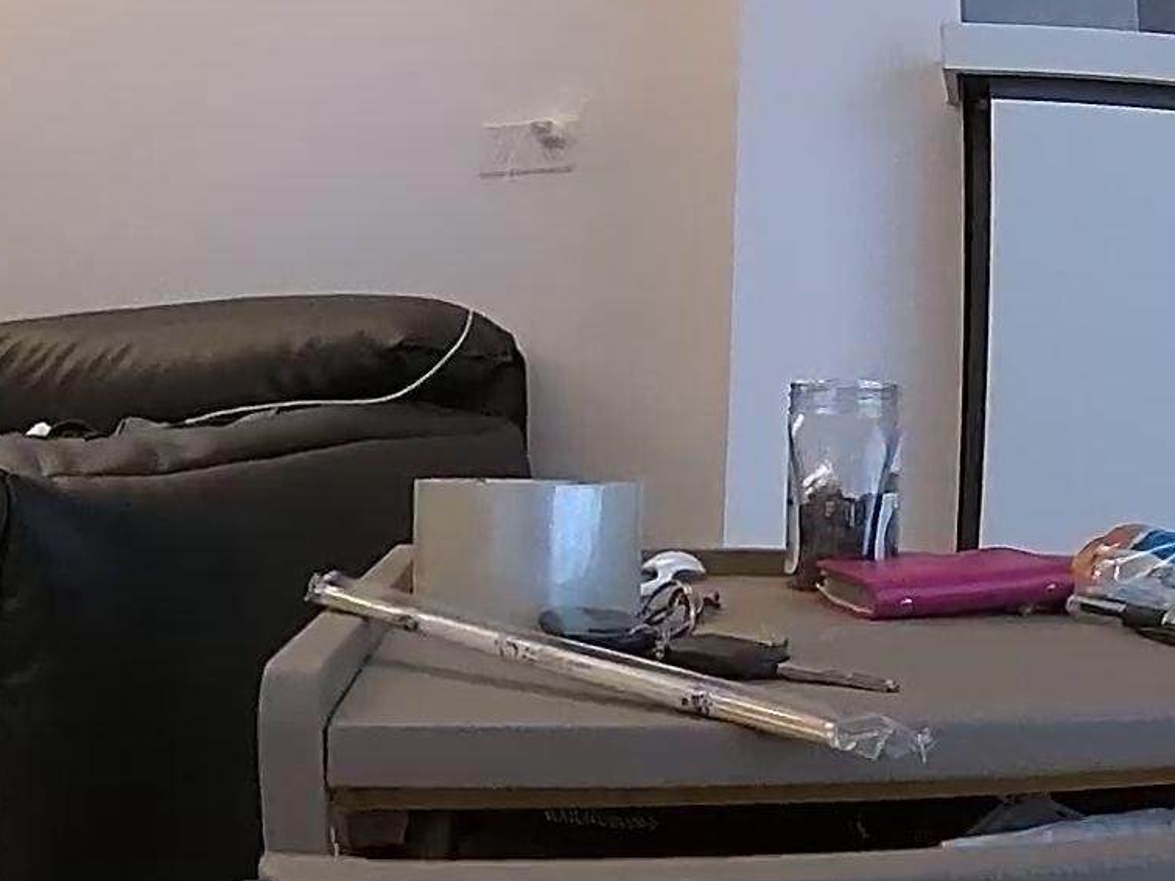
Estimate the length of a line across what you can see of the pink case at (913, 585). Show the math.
True size ≈ 11.8 cm
Edges: (819, 591), (1072, 575)
Apparent size = sqrt((1072 - 819)^2 + (591 - 575)^2) = 254 px
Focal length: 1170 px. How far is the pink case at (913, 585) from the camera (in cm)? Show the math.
Depth = focal length * true size / apparent size = 1170 * 11.8 / 254 = 54.4 cm
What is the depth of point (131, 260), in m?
2.019
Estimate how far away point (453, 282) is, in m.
1.864
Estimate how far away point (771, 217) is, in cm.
124.6
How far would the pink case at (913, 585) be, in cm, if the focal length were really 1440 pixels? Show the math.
Depth = focal length * true size / apparent size = 1440 * 11.8 / 254 = 66.9 cm
